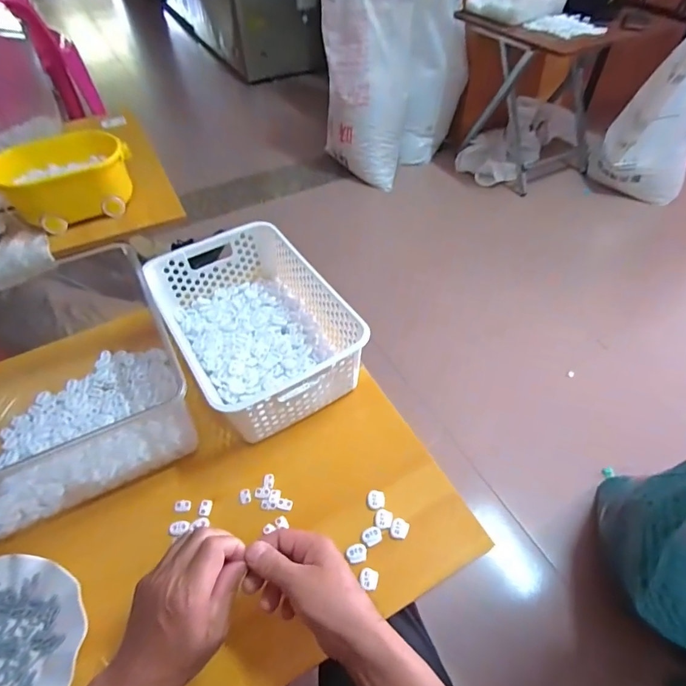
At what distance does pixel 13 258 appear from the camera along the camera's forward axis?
86.1 cm

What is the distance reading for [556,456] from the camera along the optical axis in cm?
121.2

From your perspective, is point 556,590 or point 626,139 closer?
point 556,590

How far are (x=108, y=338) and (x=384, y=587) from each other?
23.27 inches

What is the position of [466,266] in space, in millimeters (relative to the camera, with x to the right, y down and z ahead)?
(583, -344, 1995)

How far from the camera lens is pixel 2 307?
91.5 cm

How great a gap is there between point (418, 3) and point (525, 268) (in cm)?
112.8

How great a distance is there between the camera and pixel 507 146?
2.02m

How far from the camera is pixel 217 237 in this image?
0.67 metres

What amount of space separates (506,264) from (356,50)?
1.06 metres

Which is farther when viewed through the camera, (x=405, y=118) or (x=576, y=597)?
(x=405, y=118)

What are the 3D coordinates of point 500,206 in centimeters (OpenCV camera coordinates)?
(71.1, -59.6, 193.3)

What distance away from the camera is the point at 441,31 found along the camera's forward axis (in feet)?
5.75

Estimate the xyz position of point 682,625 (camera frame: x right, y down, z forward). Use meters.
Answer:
(0.507, 0.422, 0.571)

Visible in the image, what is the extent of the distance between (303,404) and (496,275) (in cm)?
172.7

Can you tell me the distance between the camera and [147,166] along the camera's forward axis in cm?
97.5

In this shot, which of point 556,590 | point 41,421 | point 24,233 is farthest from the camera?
point 556,590

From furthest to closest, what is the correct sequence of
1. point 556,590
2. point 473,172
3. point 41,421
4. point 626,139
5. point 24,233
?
1. point 473,172
2. point 626,139
3. point 556,590
4. point 24,233
5. point 41,421

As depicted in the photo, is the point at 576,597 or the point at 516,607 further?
the point at 516,607

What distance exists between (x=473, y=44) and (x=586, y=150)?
66.3 cm

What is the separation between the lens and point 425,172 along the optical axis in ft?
6.49

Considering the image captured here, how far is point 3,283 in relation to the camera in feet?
2.89

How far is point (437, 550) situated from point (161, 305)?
52.5 centimetres
